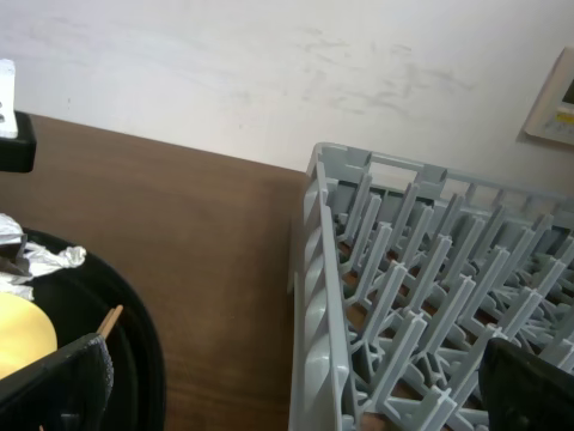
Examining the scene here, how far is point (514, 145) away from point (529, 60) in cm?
12.4

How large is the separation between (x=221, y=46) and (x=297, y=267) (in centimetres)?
35.7

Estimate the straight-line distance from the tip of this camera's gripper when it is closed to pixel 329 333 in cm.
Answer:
10.5

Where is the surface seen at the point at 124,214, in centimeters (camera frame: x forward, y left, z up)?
(42.7, 17.7, 0.1)

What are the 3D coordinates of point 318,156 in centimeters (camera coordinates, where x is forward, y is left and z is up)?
(41.8, -3.4, 6.4)

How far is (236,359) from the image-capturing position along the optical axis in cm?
29.4

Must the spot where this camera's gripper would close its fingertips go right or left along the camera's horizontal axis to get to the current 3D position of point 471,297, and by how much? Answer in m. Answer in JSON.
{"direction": "right", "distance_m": 0.170}

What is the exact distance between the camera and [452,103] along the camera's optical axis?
22.04 inches

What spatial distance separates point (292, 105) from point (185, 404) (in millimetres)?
436

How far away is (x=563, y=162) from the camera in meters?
0.59

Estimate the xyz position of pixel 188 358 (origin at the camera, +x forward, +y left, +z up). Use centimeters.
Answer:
(28.6, 7.2, -10.5)

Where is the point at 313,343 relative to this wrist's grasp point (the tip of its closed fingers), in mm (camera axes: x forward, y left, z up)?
(123, -14, -37)

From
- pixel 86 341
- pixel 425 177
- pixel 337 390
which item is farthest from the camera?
pixel 425 177

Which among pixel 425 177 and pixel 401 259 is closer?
pixel 401 259

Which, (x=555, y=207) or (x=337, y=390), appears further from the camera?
(x=555, y=207)

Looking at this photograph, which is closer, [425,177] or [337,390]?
[337,390]

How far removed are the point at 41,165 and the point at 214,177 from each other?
0.698 feet

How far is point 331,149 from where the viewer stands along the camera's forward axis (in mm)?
450

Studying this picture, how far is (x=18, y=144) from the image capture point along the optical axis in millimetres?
240

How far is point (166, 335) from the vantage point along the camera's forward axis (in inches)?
11.84

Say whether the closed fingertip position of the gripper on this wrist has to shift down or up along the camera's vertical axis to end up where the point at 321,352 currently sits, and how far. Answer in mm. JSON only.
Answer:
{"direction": "down", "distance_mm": 36}

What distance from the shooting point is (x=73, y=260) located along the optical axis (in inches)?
12.59

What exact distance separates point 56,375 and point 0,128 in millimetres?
218

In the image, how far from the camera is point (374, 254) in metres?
0.33

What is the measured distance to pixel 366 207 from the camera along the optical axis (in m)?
0.47

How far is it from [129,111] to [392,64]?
39.6 cm

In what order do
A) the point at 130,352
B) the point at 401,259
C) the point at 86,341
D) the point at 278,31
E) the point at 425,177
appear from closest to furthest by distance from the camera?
the point at 86,341, the point at 130,352, the point at 401,259, the point at 425,177, the point at 278,31
